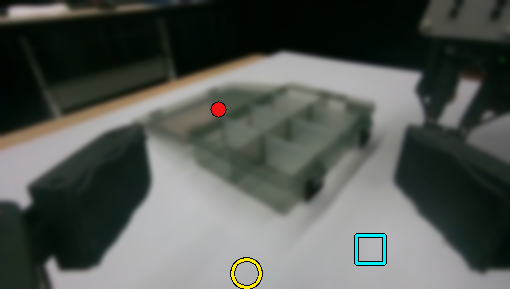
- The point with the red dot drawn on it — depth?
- 40.7 cm
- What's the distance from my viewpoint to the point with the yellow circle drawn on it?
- 18.4 cm
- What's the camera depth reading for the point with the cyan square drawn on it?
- 19.8 cm
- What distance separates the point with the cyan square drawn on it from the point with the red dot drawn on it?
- 28.8 cm
